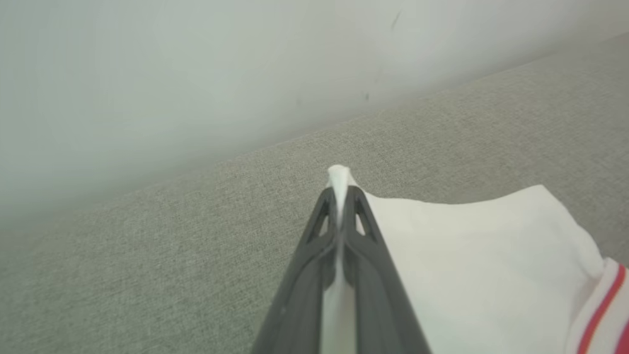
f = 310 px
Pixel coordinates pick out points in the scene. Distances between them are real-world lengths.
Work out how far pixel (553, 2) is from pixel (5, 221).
roughly 707 mm
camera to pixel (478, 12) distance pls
roughly 363 mm
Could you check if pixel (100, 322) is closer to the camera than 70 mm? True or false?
false
